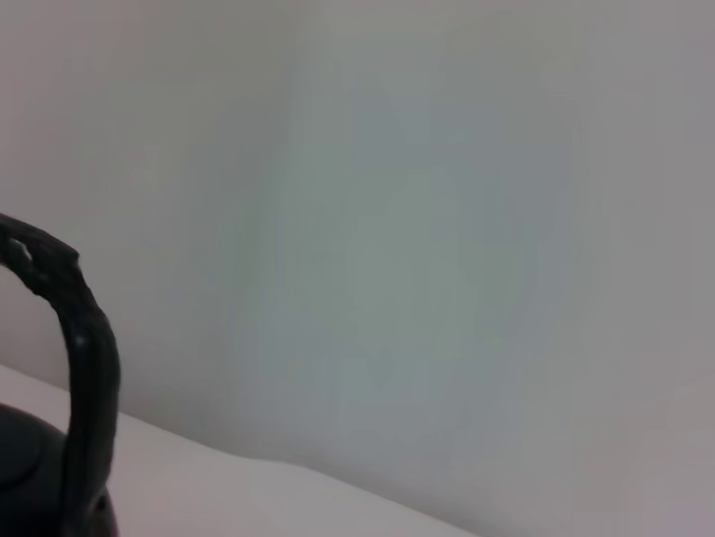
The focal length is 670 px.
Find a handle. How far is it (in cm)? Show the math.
Location: (43, 262)
Edge pixels: (41, 231), (101, 496)
Size in pixels = sqrt((101 - 41)**2 + (496 - 231)**2) = 272 px
Physical size ~ 7.9 cm
Distance = focal length * physical size / size in pixels = 670 * 7.9 / 272 = 19.5 cm
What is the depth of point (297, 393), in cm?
45.7
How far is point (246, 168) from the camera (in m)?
0.452
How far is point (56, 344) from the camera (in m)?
0.508
